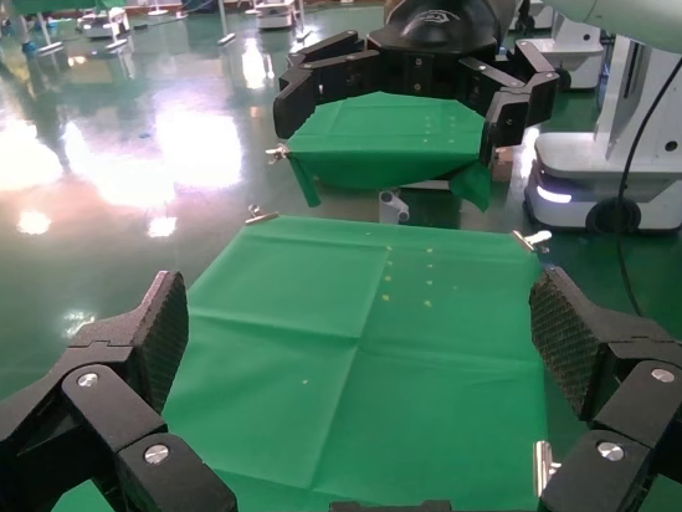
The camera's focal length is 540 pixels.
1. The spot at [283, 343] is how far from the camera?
0.803 m
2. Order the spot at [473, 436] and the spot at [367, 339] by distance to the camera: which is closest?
the spot at [473, 436]
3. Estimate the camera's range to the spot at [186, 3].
6.226 m
